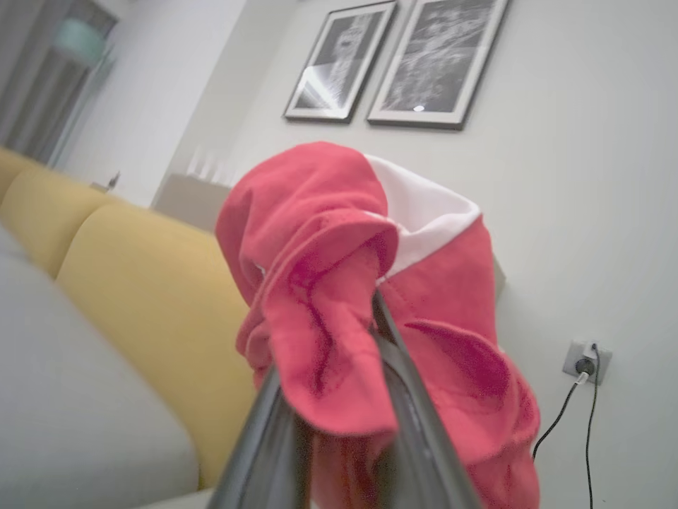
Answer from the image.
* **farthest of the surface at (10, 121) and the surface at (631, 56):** the surface at (10, 121)
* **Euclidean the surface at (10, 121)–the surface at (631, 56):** 3.72 m
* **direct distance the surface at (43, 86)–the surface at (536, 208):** 3.53 m
